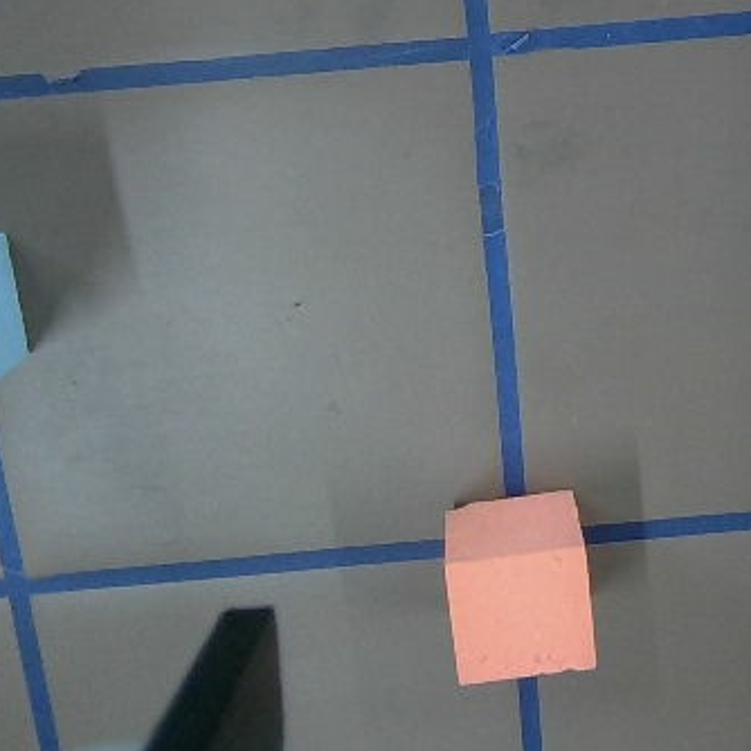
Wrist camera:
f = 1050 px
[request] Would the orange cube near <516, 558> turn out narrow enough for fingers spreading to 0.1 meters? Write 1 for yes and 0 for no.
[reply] 1
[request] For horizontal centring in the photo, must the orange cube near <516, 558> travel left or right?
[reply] left
